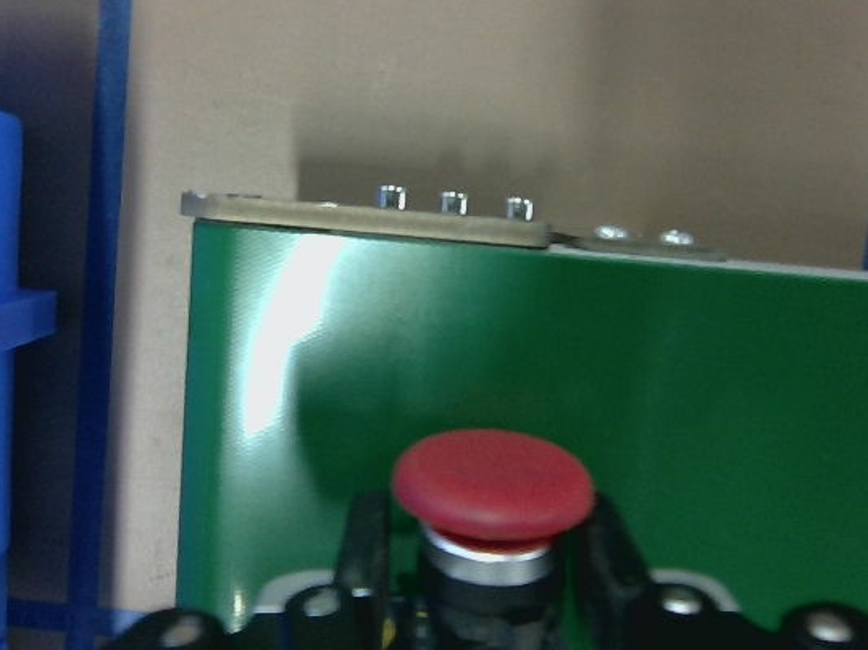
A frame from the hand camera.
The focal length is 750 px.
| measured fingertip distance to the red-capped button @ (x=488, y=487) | 2.7cm |
